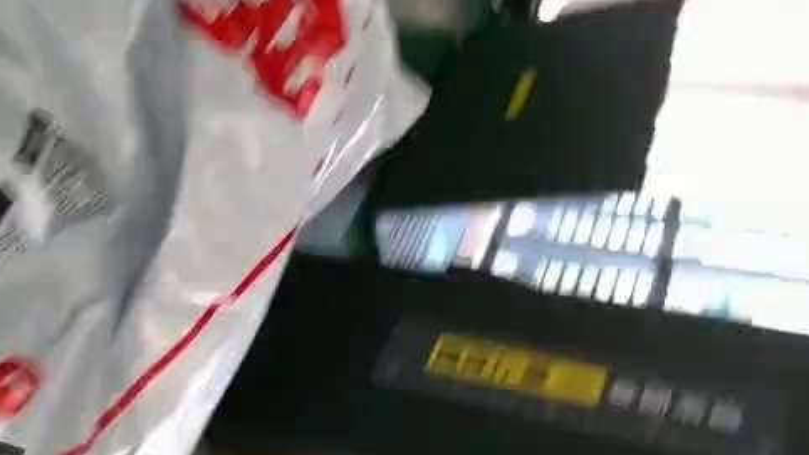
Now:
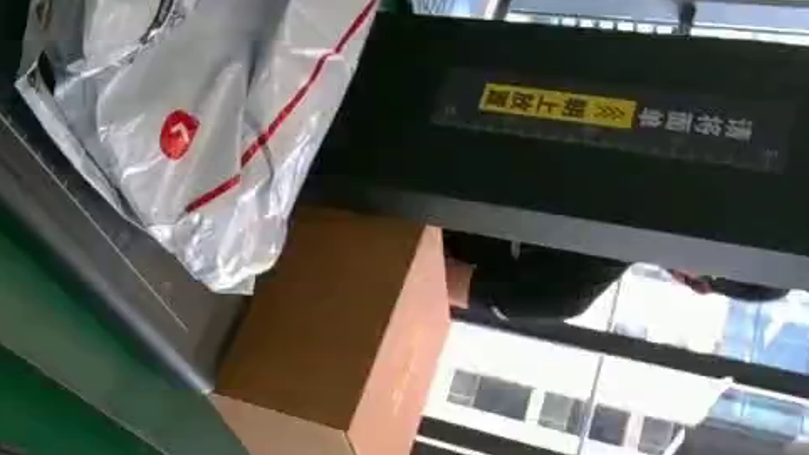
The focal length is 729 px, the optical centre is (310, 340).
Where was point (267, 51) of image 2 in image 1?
[139, 295]
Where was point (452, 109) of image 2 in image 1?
[395, 368]
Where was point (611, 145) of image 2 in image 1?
[575, 424]
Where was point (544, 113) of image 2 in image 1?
[499, 381]
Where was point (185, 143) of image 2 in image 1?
[21, 399]
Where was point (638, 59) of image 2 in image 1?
[606, 327]
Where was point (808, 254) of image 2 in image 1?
out of view
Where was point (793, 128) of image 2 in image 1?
[787, 420]
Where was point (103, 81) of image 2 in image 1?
out of view
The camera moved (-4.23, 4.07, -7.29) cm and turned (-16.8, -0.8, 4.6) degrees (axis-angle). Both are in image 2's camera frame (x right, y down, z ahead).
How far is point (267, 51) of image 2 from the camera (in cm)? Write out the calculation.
Match in image 1: (139, 295)
Lens distortion: small
With the camera's turn undone = (139, 295) rotated by (16.8, 0.8, -4.6) degrees = (127, 85)
Shift in x = 127 - 267 = -140 px
Pixels from centre = 127 - 310 = -183 px
Depth = (focal length × move right - pixels from centre × move ahead) / shift = (729 × (-4.23) - (-183) × (-7.29)) / (-140) = (-3083.67 - 1334.07) / (-140) = -4417.74 / (-140) = 31.6 cm
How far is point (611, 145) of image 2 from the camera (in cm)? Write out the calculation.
Match in image 1: (575, 424)
Lens distortion: small
With the camera's turn undone = (575, 424) rotated by (16.8, 0.8, -4.6) degrees = (588, 186)
Shift in y = 186 - 145 = 41 px
Pixels from centre = 186 - 340 = -154 px
Depth = (focal length × move down - pixels from centre × move ahead) / shift = (729 × 4.07 - (-154) × (-7.29)) / 41 = (2967.03 - 1122.66) / 41 = 1844.37 / 41 = 45.0 cm
